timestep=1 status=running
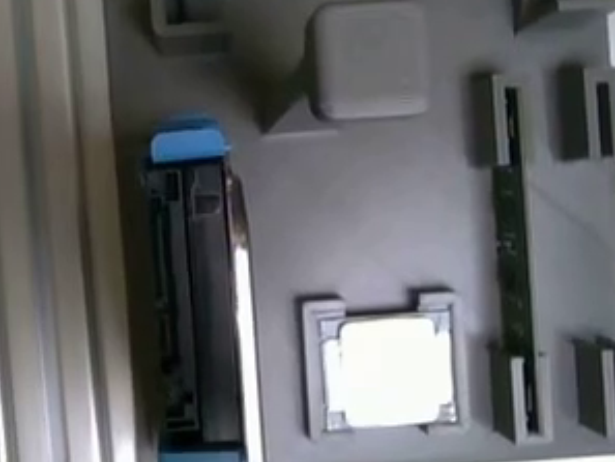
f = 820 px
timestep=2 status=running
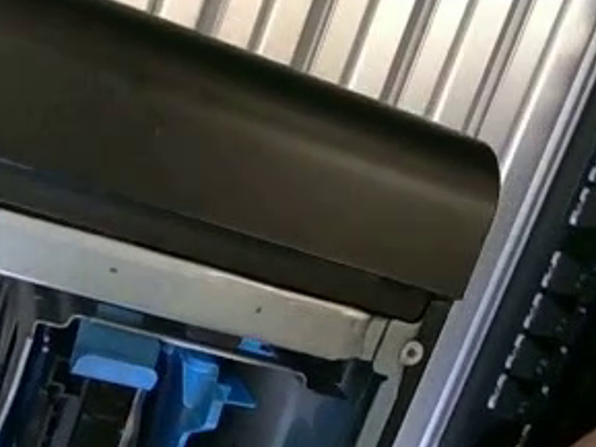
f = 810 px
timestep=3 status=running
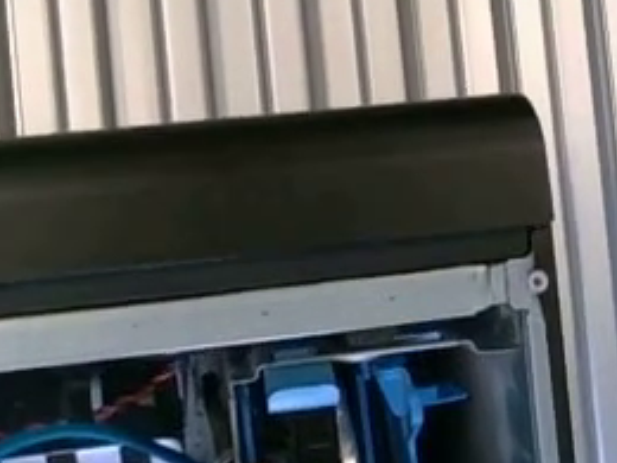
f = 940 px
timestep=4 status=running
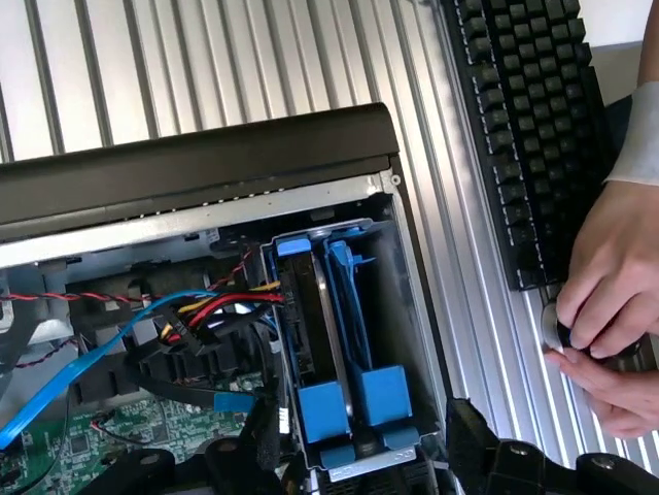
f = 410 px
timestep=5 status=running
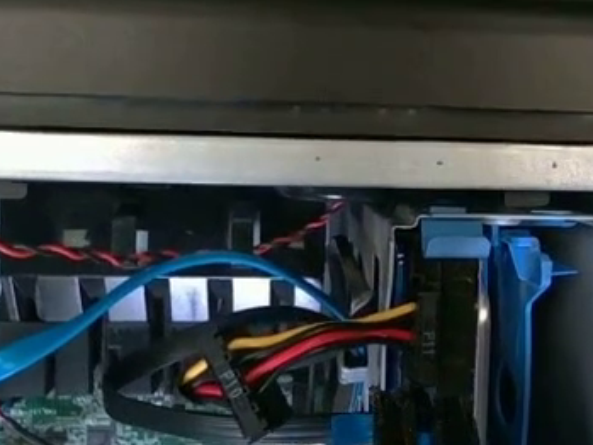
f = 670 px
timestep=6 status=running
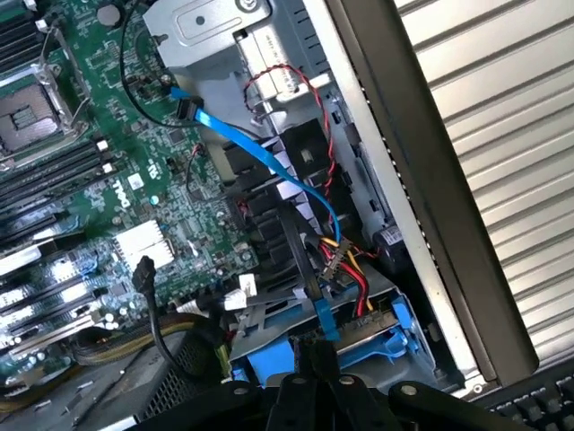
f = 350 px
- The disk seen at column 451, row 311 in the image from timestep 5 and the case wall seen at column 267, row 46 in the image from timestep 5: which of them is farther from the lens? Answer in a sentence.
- When the disk seen at column 451, row 311 in the image from timestep 5 and the case wall seen at column 267, row 46 in the image from timestep 5 are compared by camera distance, the farther is the disk.
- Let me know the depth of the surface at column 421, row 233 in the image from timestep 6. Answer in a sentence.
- Relative to the camera, the surface at column 421, row 233 in the image from timestep 6 sits at a depth of 19.3 cm.
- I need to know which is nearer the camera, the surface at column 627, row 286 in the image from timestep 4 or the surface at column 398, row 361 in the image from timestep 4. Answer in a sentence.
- The nearer to the camera, of the surface at column 627, row 286 in the image from timestep 4 and the surface at column 398, row 361 in the image from timestep 4, is the surface at column 398, row 361 in the image from timestep 4.
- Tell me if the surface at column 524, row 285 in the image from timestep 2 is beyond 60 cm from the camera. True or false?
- False
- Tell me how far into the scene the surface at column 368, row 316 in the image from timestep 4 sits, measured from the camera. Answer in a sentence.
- The surface at column 368, row 316 in the image from timestep 4 lies at roughly 24.4 cm from the camera.
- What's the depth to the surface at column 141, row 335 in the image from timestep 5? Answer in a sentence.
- The depth of the surface at column 141, row 335 in the image from timestep 5 is 23.3 cm.
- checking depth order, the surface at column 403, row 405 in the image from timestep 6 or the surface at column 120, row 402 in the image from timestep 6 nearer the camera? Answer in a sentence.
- Of the two, the surface at column 403, row 405 in the image from timestep 6 and the surface at column 120, row 402 in the image from timestep 6, the one nearest the camera is the surface at column 403, row 405 in the image from timestep 6.
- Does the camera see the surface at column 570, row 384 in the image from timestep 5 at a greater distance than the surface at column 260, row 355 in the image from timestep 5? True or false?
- True
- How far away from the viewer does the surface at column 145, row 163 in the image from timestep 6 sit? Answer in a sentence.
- The distance between the lens and the surface at column 145, row 163 in the image from timestep 6 is 33.3 cm.
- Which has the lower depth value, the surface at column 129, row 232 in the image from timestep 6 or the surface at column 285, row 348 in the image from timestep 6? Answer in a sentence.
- Of the surface at column 129, row 232 in the image from timestep 6 and the surface at column 285, row 348 in the image from timestep 6, the lower depth value goes to the surface at column 285, row 348 in the image from timestep 6.
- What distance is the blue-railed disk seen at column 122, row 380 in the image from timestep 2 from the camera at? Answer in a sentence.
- From where the picture was taken, the blue-railed disk seen at column 122, row 380 in the image from timestep 2 is about 15.2 cm away.
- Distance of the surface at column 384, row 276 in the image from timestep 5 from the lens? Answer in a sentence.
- Measured from the camera, the surface at column 384, row 276 in the image from timestep 5 is 17.9 cm away.
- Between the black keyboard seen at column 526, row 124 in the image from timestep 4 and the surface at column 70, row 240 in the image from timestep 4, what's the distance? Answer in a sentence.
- The real-world distance between the black keyboard seen at column 526, row 124 in the image from timestep 4 and the surface at column 70, row 240 in the image from timestep 4 is approximately 35.4 cm.
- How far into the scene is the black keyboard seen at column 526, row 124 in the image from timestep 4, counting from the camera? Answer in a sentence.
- The camera depth at the black keyboard seen at column 526, row 124 in the image from timestep 4 is 35.3 cm.
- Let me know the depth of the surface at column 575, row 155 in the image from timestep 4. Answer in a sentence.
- The depth of the surface at column 575, row 155 in the image from timestep 4 is 36.2 cm.
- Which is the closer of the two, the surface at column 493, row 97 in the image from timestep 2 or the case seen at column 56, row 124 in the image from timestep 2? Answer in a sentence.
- Of the case seen at column 56, row 124 in the image from timestep 2 and the surface at column 493, row 97 in the image from timestep 2, the one nearer the lens is the case seen at column 56, row 124 in the image from timestep 2.
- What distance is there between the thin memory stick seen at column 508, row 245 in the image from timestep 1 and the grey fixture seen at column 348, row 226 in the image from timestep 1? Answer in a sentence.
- Measured in 3D, the distance from the thin memory stick seen at column 508, row 245 in the image from timestep 1 to the grey fixture seen at column 348, row 226 in the image from timestep 1 is 6.2 cm.
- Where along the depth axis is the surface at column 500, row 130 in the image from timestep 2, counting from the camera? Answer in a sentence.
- Measured from the camera, the surface at column 500, row 130 in the image from timestep 2 is 35.6 cm away.
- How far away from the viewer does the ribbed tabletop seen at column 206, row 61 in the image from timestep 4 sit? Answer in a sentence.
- The distance between the camera and the ribbed tabletop seen at column 206, row 61 in the image from timestep 4 comes out to 36.1 cm.
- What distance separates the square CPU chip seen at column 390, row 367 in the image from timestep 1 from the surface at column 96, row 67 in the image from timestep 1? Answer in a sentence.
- Measured in 3D, the distance from the square CPU chip seen at column 390, row 367 in the image from timestep 1 to the surface at column 96, row 67 in the image from timestep 1 is 17.0 cm.
